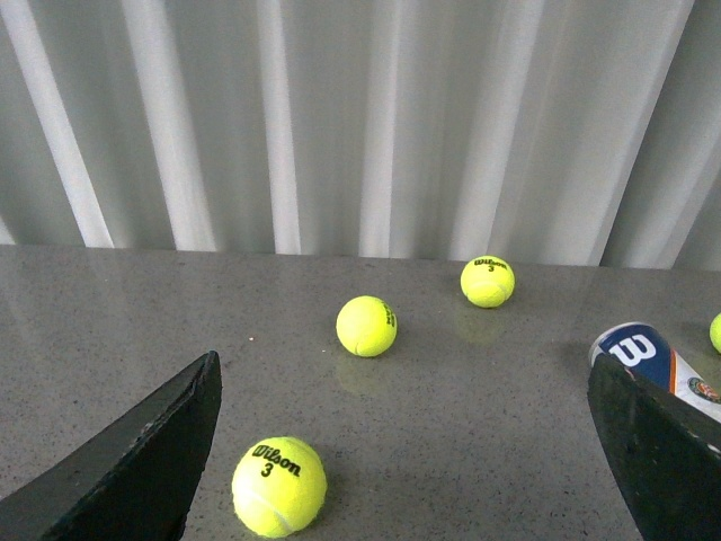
Can I get the width of the tennis ball located at (366, 326)?
=> 6.6 cm
If you measured straight from the can located at (634, 343) to the tennis ball located at (366, 326) with a ruler, what would you get?
=> 25.1 cm
